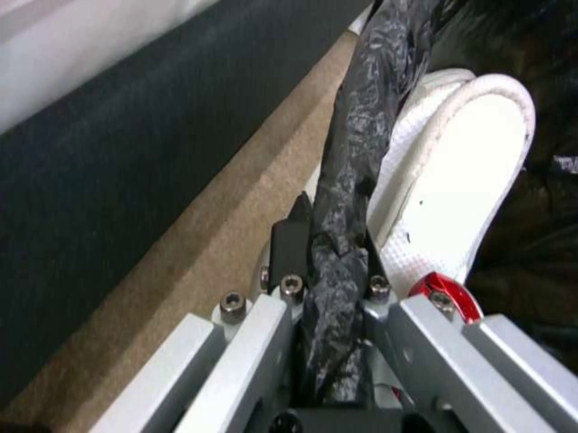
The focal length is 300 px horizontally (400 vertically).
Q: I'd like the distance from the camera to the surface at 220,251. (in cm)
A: 45.7 centimetres
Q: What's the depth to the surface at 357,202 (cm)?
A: 10.5 centimetres
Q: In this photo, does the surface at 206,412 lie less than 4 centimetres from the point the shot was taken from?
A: no
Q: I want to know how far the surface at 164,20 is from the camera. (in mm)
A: 172 millimetres
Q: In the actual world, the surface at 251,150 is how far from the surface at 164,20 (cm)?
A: 40.3 centimetres
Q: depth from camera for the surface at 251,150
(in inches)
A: 22.6 inches
